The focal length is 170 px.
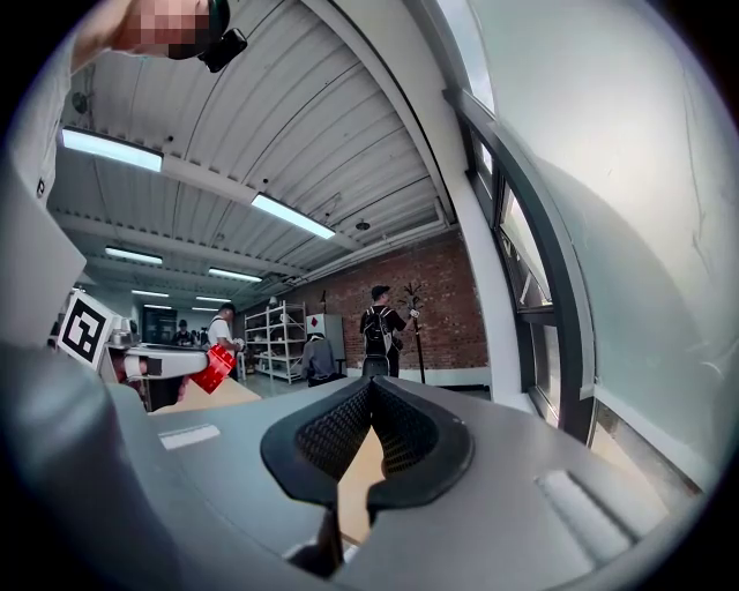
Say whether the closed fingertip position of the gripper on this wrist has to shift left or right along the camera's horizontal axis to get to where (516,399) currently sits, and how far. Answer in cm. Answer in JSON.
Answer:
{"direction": "right", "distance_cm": 117.7}

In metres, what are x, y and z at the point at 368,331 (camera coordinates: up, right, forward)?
(-0.474, -0.027, 1.928)

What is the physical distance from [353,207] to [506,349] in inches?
102.28

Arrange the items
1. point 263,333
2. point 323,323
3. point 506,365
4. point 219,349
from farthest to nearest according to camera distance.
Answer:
point 263,333, point 323,323, point 506,365, point 219,349

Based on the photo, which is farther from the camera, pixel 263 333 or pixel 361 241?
pixel 263 333

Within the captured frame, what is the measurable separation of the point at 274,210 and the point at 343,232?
4.956 feet

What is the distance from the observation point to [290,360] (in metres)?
4.198

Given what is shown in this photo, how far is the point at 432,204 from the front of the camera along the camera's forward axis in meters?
2.573

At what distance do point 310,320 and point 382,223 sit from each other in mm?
2358

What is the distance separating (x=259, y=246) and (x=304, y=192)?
5.893ft

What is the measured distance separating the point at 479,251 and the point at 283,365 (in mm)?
5265

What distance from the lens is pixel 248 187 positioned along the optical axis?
1.689 m

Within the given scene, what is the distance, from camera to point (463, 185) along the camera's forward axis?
1.577 meters

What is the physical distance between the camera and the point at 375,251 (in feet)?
10.362

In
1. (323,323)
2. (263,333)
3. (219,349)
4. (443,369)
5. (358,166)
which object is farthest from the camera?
(263,333)

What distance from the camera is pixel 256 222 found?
7.869 ft

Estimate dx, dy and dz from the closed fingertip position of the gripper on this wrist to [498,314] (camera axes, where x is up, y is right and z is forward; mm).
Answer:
(-159, 1107, 1192)

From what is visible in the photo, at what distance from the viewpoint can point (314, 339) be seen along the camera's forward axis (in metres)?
2.753

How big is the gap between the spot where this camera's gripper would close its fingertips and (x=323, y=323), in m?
3.275

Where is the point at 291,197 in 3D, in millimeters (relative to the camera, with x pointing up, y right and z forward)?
(1251, -1079, 2066)

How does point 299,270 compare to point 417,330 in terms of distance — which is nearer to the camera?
point 417,330

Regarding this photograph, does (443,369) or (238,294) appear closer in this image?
(443,369)

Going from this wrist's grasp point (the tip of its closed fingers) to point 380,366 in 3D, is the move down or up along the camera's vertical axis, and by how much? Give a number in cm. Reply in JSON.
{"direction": "down", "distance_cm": 77.0}

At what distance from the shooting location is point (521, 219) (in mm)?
945

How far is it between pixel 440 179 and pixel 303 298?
13.795ft

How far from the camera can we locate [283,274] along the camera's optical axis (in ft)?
14.570

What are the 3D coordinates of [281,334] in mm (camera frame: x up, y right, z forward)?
(-1228, -2509, 4430)
